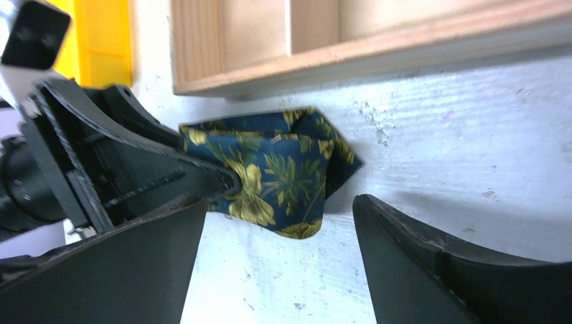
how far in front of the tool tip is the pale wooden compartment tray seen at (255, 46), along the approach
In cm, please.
I'd say 12.4 cm.
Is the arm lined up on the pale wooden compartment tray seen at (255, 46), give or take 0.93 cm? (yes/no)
No
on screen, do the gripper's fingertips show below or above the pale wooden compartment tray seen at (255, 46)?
The gripper's fingertips appear below the pale wooden compartment tray seen at (255, 46) in the picture.
